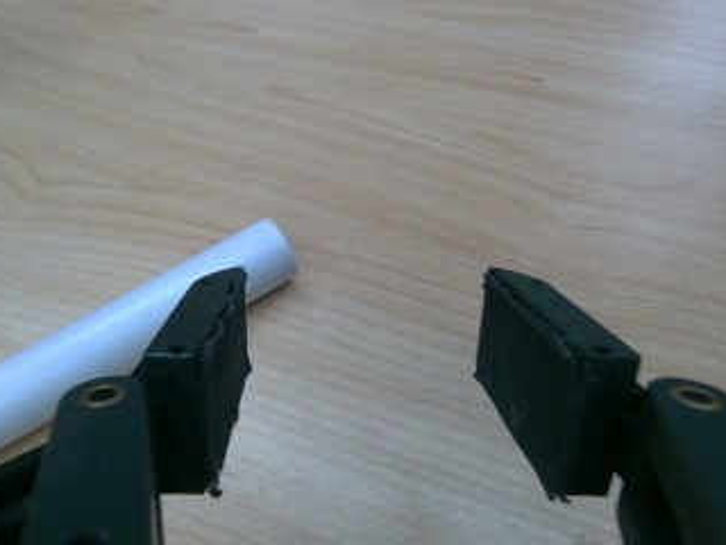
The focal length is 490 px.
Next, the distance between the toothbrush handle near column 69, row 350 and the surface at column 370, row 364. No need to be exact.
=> 0.10 metres
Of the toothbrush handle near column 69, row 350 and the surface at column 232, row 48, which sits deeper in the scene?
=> the surface at column 232, row 48
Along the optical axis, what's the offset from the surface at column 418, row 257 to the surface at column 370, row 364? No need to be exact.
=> -0.03 metres
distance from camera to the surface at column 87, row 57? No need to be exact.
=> 0.29 metres
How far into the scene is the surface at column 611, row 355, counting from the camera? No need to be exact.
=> 0.07 metres
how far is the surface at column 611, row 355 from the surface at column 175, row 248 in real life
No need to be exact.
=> 0.18 metres
